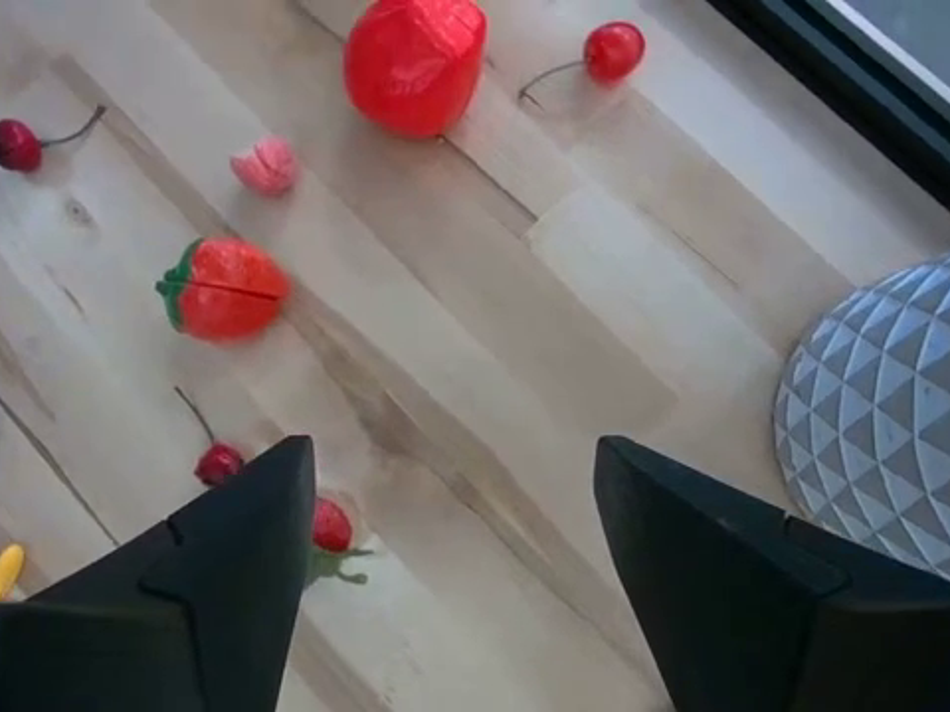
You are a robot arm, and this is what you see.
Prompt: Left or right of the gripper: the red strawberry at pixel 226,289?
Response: Pretty sure it's left.

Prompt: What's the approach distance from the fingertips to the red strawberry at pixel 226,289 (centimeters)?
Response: 14.8 centimeters.

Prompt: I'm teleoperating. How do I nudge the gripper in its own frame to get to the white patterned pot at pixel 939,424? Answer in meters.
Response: Move the gripper 0.131 meters right, 0.022 meters down and 0.058 meters forward.

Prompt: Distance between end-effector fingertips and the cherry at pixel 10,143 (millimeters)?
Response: Approximately 283 millimeters.

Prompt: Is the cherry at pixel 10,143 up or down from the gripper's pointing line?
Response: In the tool frame, the vertical direction toward the cherry at pixel 10,143 is up.

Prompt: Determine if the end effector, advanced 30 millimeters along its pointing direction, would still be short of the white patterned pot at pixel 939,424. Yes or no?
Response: yes

